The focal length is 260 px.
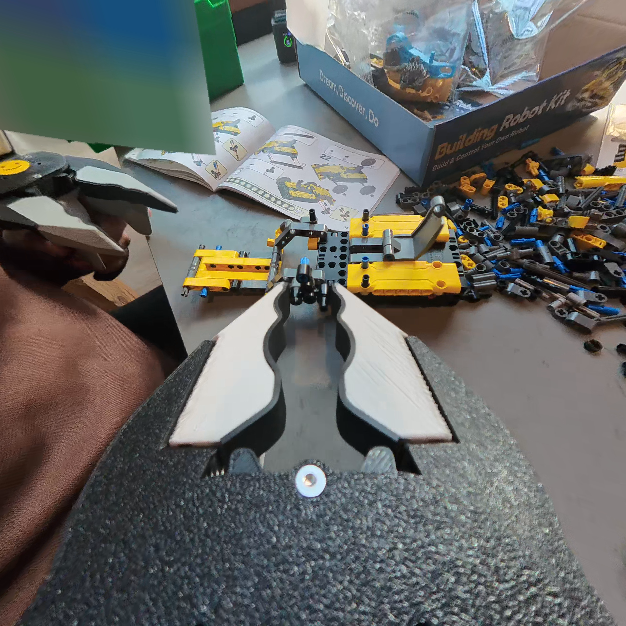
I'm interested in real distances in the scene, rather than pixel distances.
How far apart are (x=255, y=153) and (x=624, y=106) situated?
40.6 centimetres

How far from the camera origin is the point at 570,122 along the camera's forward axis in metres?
0.275

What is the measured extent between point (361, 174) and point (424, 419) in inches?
11.14

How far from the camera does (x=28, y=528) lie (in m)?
0.140

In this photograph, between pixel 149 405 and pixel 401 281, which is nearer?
pixel 149 405

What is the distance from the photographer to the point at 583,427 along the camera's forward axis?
150 millimetres

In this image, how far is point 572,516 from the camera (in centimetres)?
13.3

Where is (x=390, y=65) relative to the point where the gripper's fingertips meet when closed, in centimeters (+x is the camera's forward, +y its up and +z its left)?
(15.5, 27.6, -9.1)

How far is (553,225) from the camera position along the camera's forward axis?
0.680 feet

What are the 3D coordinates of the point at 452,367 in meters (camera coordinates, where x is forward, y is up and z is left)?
(0.176, -0.037, -0.094)

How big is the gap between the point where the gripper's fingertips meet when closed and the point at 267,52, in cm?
60.1

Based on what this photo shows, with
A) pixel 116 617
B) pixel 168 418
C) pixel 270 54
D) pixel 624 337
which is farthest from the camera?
pixel 270 54

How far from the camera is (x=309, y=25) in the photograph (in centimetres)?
28.6

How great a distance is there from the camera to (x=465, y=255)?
21.4cm

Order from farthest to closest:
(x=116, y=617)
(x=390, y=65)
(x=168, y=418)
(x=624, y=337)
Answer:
(x=390, y=65) → (x=624, y=337) → (x=168, y=418) → (x=116, y=617)

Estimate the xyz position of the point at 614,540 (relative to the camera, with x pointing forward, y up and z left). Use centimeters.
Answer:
(12.6, -10.9, -14.5)

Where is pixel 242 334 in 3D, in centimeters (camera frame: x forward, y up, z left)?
(9.7, -0.8, 2.6)

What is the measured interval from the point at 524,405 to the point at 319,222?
21.4 centimetres

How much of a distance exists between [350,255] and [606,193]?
0.234m

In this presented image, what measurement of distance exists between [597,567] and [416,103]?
427mm

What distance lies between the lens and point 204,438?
63mm

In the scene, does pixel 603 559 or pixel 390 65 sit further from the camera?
pixel 390 65

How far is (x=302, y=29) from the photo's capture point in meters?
0.293

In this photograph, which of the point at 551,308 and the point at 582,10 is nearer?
the point at 551,308

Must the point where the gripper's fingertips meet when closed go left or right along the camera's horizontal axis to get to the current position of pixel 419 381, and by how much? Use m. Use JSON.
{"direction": "right", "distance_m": 0.032}

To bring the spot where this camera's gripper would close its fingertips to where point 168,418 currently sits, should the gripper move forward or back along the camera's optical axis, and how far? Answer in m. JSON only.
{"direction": "back", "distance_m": 0.086}

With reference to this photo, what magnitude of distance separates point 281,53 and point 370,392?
607 millimetres
